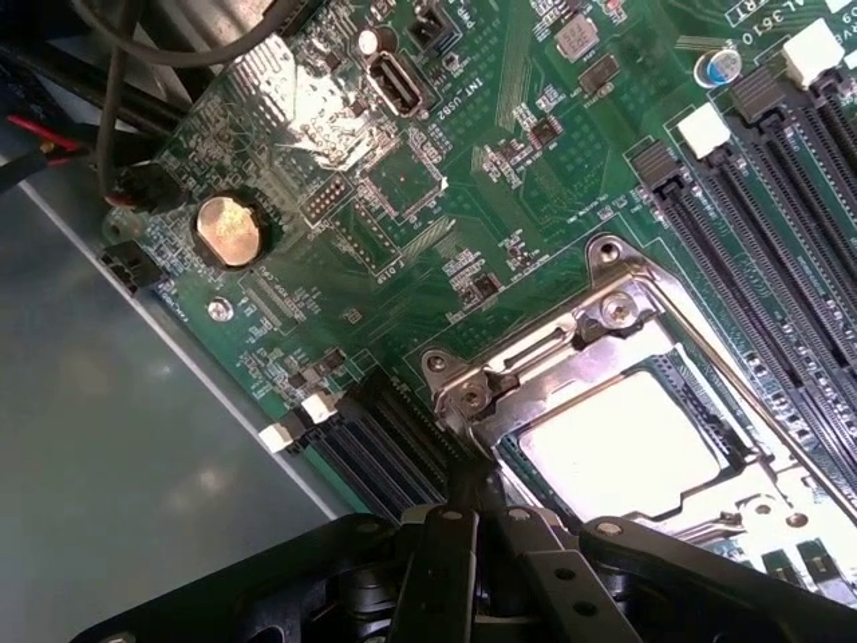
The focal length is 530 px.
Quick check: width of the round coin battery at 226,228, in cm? 2.1cm
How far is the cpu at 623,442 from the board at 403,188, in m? 0.089m
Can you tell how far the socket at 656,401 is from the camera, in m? 0.134m
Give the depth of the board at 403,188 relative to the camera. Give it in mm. 135mm
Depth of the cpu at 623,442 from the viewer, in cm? 14.0cm
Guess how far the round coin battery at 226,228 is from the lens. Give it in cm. 14.6cm
